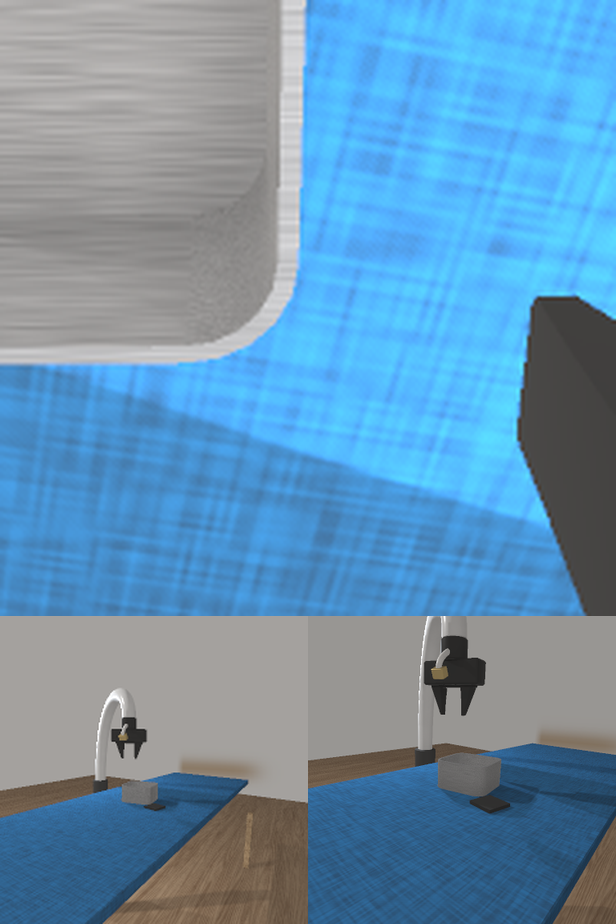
[request] What depth would a depth sensor at the camera report for point (251, 452) (mm)?
[reply] 344 mm
[request] what is distance of point (136, 123) to the camera
[mm]
[reply] 277 mm
[request] What's the distance from my viewpoint to point (285, 202) (mm)?
[reply] 216 mm
[request] I want to know how far point (258, 607) is from the camera. [mm]
[reply] 381 mm
[request] Work out how far point (31, 327) is from the camera's viewpoint. [mm]
[reply] 237 mm
